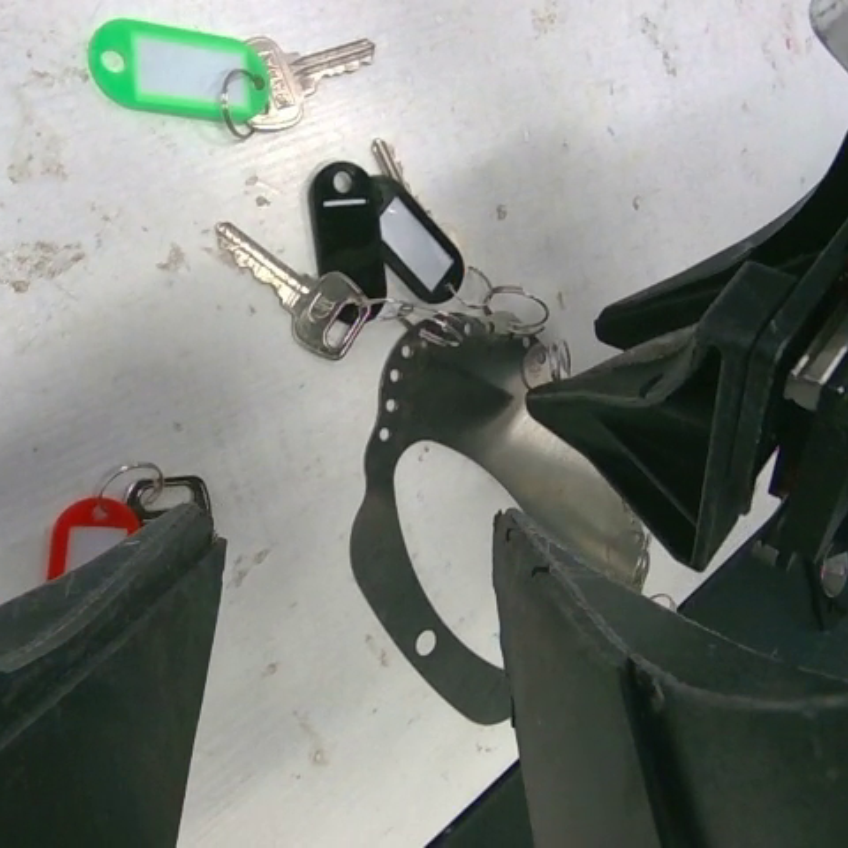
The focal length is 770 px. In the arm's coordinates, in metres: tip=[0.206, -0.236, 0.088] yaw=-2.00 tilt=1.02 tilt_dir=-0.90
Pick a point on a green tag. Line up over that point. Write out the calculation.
Green tag: pixel (159, 66)
Spot straight below the gripper: (196, 487)
Gap right in the picture ~ -0.013 m
Gap up in the picture ~ 0.112 m
Picture right, in the arm's axes = (cos(yaw), sin(yaw)) = (cos(-2.00), sin(-2.00)) = (-0.416, -0.909)
Picture up, in the arm's axes = (-sin(yaw), cos(yaw)) = (0.909, -0.416)
Move = gap right * picture right + gap up * picture up = -0.013 * (-0.416, -0.909) + 0.112 * (0.909, -0.416) = (0.107, -0.035) m
Target = tip + move = (0.206, -0.236) + (0.107, -0.035) = (0.313, -0.271) m
Length of the move = sqrt(0.107**2 + (-0.035)**2) = 0.113 m
Already lined up (within 0.02 m)? 0.113 >= 0.02, so no
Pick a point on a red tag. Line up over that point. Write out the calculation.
Red tag: pixel (98, 511)
Spot straight below the gripper: (196, 487)
Gap right in the picture ~ -0.027 m
Gap up in the picture ~ -0.005 m
Picture right, in the arm's axes = (cos(yaw), sin(yaw)) = (cos(-2.00), sin(-2.00)) = (-0.416, -0.909)
Picture up, in the arm's axes = (-sin(yaw), cos(yaw)) = (0.909, -0.416)
Move = gap right * picture right + gap up * picture up = -0.027 * (-0.416, -0.909) + (-0.005) * (0.909, -0.416) = (0.007, 0.027) m
Target = tip + move = (0.206, -0.236) + (0.007, 0.027) = (0.213, -0.209) m
Length of the move = sqrt(0.007**2 + 0.027**2) = 0.028 m
Already lined up (within 0.02 m)? 0.028 >= 0.02, so no
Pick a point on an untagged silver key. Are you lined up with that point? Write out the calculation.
Untagged silver key: pixel (317, 299)
Spot straight below the gripper: (196, 487)
Gap right in the picture ~ 0.036 m
Gap up in the picture ~ 0.055 m
Picture right, in the arm's axes = (cos(yaw), sin(yaw)) = (cos(-2.00), sin(-2.00)) = (-0.416, -0.909)
Picture up, in the arm's axes = (-sin(yaw), cos(yaw)) = (0.909, -0.416)
Move = gap right * picture right + gap up * picture up = 0.036 * (-0.416, -0.909) + 0.055 * (0.909, -0.416) = (0.035, -0.056) m
Target = tip + move = (0.206, -0.236) + (0.035, -0.056) = (0.241, -0.292) m
Length of the move = sqrt(0.035**2 + (-0.056)**2) = 0.066 m
Lined up (within 0.02 m)? 0.066 >= 0.02, so no
